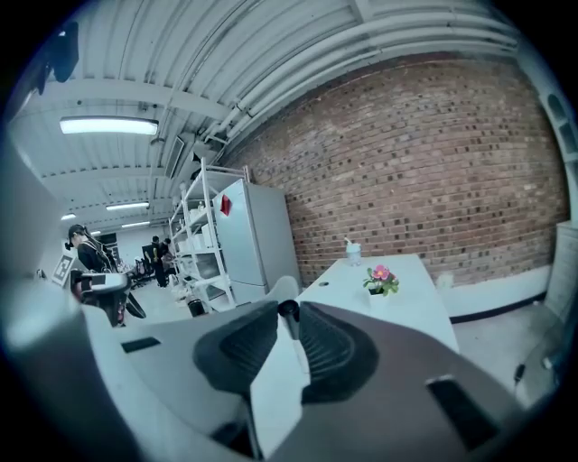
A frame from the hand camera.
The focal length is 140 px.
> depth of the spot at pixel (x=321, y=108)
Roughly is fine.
Close to 1.1 m.
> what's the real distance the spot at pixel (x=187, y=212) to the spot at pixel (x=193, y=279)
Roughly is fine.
I'd say 1.4 m.
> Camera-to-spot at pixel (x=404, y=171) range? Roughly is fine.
The camera is 0.8 m from the spot at pixel (x=404, y=171).
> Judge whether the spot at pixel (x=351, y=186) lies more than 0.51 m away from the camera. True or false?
True
